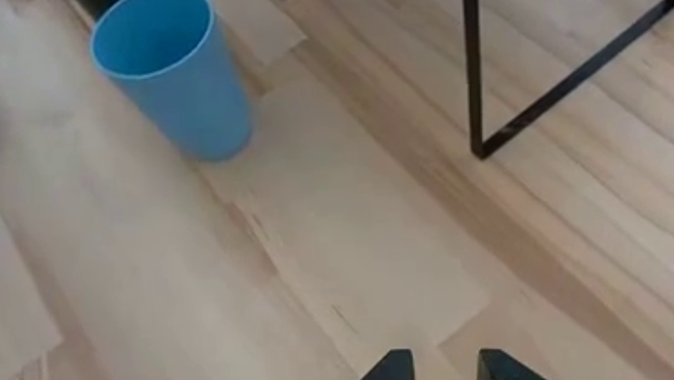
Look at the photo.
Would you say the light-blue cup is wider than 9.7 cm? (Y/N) N
